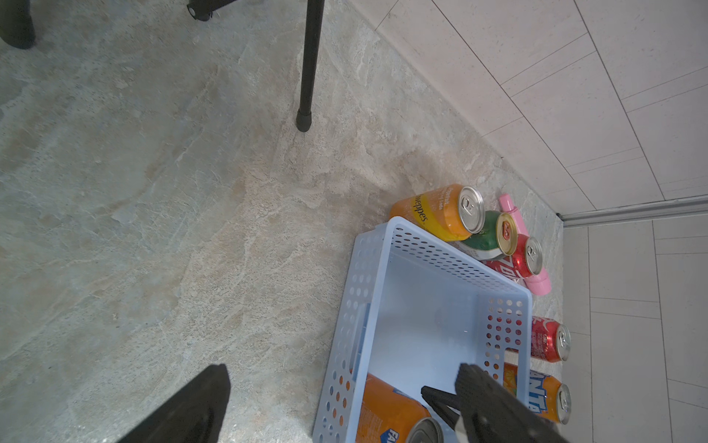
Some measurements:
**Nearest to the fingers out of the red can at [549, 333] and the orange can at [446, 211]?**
the orange can

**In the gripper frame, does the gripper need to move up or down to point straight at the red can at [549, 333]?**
down

